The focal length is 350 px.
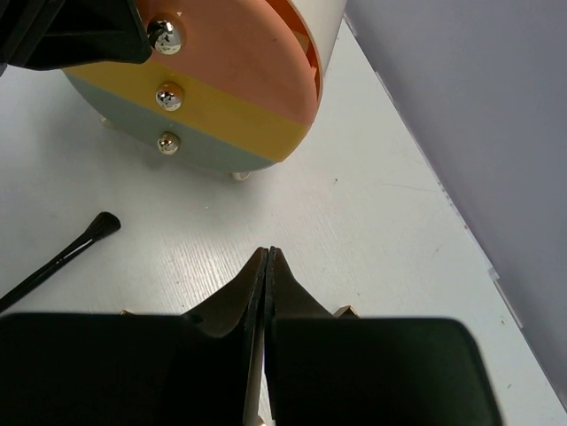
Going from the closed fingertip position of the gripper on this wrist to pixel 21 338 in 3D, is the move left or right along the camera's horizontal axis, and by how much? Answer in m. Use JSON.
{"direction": "left", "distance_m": 0.019}

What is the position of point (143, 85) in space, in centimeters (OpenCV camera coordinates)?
(-11.7, -11.0, 28.6)

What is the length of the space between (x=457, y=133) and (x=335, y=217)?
0.229 metres

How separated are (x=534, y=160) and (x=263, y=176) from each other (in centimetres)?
33.7

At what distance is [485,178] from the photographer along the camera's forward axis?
0.487 m

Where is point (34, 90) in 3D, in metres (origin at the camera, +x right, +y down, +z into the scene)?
(-0.279, -0.143, 0.383)

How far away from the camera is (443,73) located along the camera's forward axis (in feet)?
1.609

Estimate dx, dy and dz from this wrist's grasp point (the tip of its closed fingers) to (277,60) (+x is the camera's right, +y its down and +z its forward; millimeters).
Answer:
(2, -118, 74)

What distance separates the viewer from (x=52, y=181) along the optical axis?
0.356 meters

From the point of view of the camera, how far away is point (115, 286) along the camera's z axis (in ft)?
1.117

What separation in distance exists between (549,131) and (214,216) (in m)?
0.403

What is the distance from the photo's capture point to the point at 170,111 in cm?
30.7

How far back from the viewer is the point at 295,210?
435 mm

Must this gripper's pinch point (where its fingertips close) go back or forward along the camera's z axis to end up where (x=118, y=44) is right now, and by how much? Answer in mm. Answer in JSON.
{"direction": "forward", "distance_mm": 37}

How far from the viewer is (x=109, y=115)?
0.356 meters

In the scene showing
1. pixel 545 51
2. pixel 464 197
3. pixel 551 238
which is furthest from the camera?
pixel 464 197

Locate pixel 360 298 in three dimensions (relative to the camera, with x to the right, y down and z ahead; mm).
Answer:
(93, 97, 420)

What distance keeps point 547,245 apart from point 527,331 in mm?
144

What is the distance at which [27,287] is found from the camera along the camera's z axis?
1.024ft

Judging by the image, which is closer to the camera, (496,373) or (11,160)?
(11,160)

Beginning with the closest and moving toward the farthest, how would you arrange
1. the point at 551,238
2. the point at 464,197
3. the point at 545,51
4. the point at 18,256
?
the point at 18,256 → the point at 545,51 → the point at 551,238 → the point at 464,197

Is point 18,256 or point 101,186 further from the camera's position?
point 101,186

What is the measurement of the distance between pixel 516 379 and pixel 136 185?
1.761ft

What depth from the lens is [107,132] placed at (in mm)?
393

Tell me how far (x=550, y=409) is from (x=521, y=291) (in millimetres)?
152

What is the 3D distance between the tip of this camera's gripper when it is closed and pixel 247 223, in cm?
26.2
